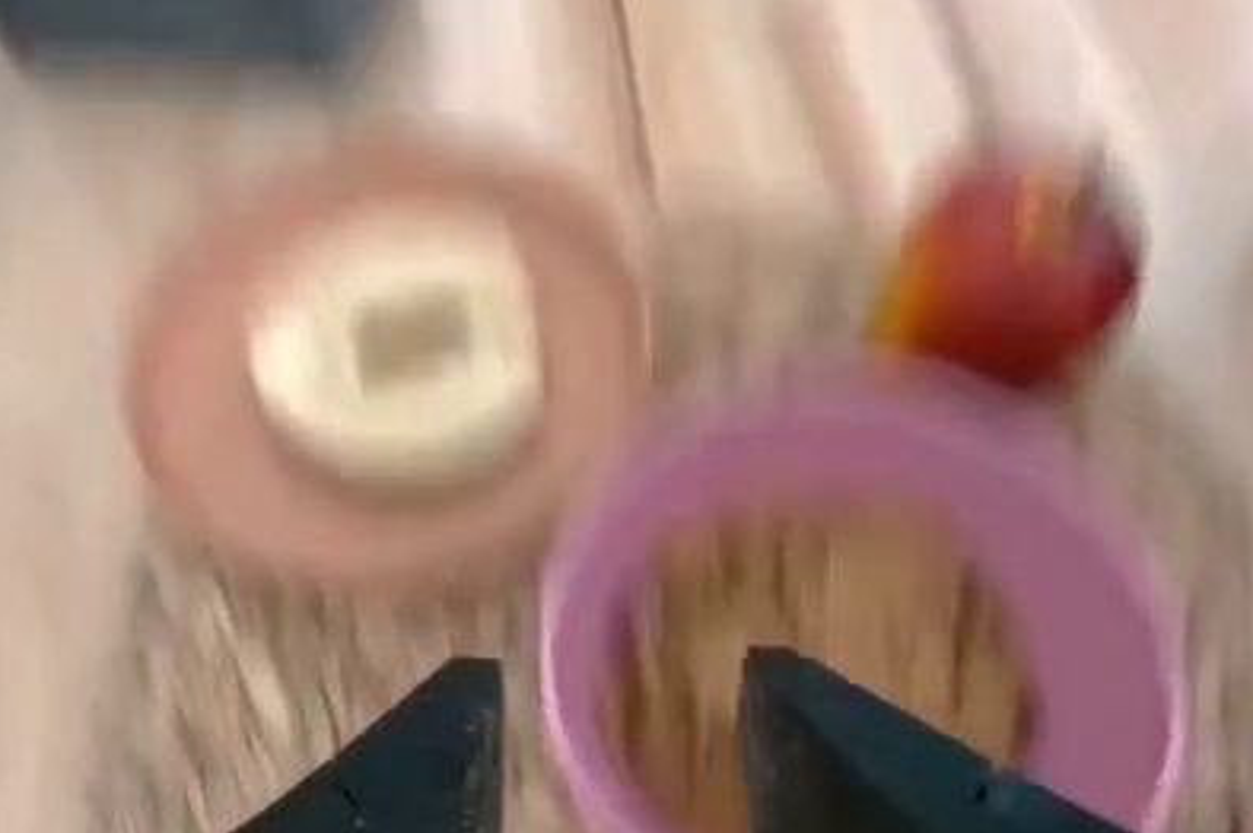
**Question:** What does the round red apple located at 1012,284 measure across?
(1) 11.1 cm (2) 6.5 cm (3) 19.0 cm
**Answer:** 2

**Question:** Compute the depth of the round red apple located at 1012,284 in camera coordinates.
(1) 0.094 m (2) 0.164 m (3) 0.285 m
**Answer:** 3

